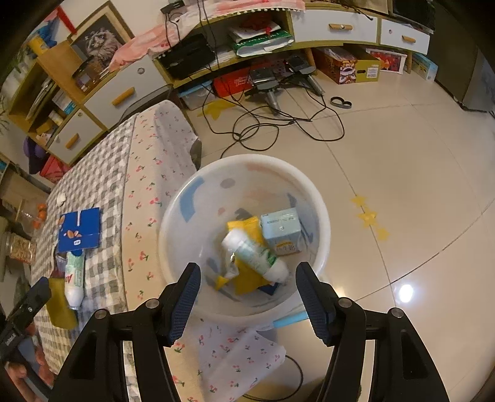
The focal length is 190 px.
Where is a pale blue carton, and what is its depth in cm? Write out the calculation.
Location: (280, 230)
Opposite edges: (264, 237), (301, 228)
Size in pixels = sqrt((301 - 264)**2 + (237 - 228)**2) = 38 px
Real size ~ 4.7 cm
Depth = focal length * real size / size in pixels = 190 * 4.7 / 38 = 23.5 cm
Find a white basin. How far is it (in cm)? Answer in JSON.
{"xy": [321, 216], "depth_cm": 16.9}
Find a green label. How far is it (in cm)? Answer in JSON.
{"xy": [254, 258], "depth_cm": 26.2}
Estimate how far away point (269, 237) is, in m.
0.238
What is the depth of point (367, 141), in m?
0.521
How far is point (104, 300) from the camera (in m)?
0.190
